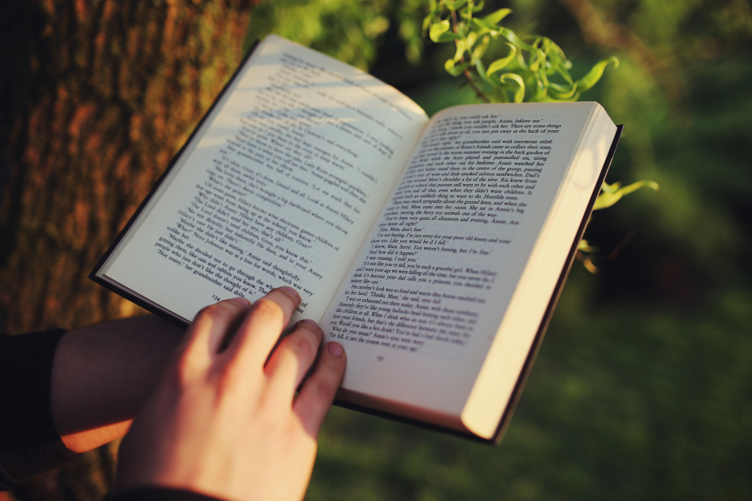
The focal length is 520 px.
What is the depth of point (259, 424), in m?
0.211
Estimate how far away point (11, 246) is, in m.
0.379
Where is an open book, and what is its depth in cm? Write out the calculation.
Location: (376, 228)
Edge pixels: (155, 186), (568, 261)
Size in the image = √((568 - 155)² + (261 - 186)²) = 420 px
True size ≈ 23.0 cm
Depth = focal length · true size / size in the image = 520 · 23.0 / 420 = 28.5 cm
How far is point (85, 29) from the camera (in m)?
0.354
